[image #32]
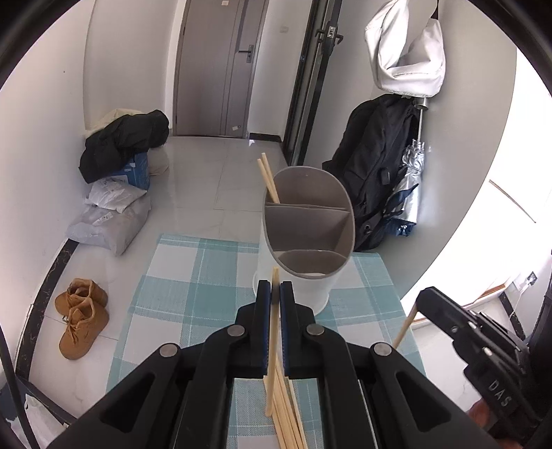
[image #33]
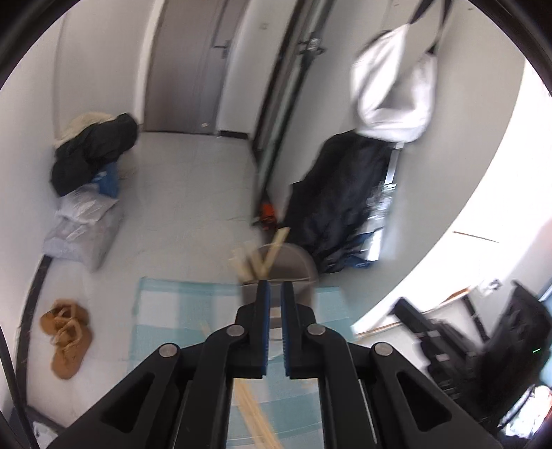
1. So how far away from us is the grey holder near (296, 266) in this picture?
315 millimeters
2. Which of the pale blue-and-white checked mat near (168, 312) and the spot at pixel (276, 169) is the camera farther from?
the spot at pixel (276, 169)
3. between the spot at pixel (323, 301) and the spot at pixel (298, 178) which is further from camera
the spot at pixel (298, 178)
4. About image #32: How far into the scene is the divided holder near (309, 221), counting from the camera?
260 millimeters
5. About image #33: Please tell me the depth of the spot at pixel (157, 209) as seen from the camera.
1119 millimeters
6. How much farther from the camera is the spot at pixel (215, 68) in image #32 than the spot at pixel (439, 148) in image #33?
1419 millimeters
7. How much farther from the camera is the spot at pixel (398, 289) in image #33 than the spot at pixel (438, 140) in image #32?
113 millimeters
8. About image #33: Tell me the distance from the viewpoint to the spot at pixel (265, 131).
1940 millimeters
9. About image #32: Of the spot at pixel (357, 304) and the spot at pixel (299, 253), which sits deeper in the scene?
the spot at pixel (357, 304)
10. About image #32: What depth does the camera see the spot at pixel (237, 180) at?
1485 millimeters
